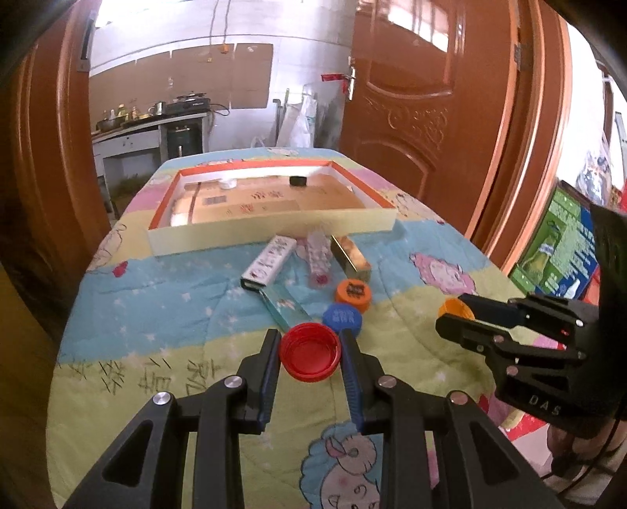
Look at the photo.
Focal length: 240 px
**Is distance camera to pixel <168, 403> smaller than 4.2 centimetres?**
Nope.

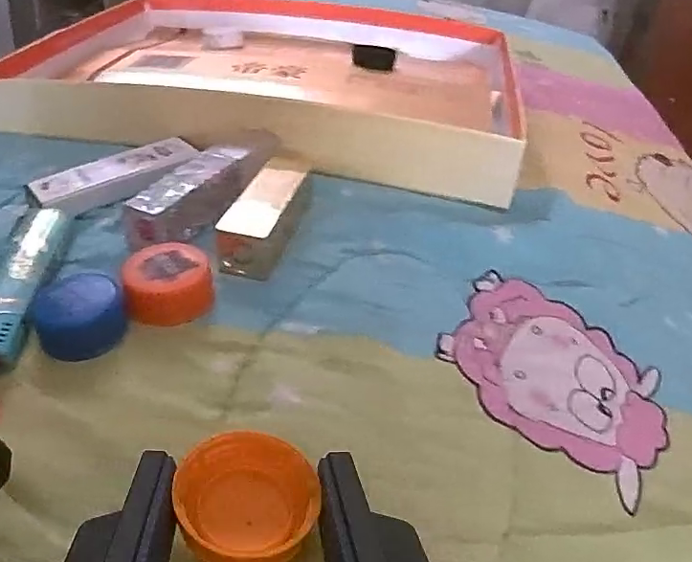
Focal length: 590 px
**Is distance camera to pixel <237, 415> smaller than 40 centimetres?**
Yep.

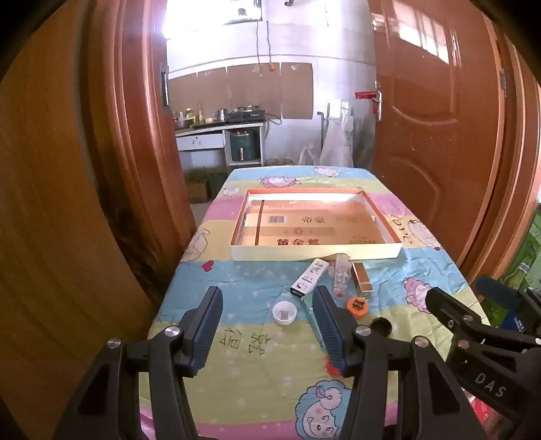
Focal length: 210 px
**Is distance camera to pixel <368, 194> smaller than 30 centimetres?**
Nope.

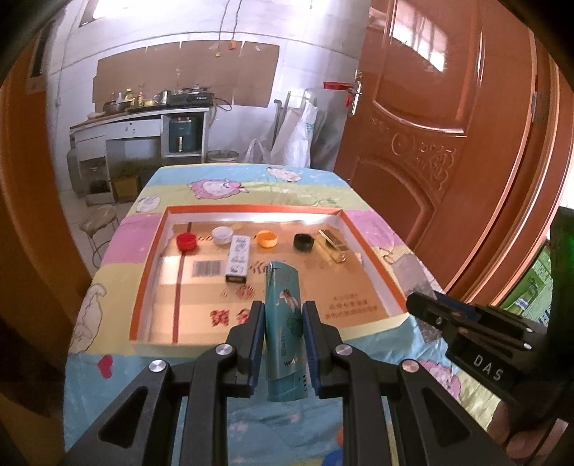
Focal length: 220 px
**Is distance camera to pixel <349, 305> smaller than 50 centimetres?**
Yep.

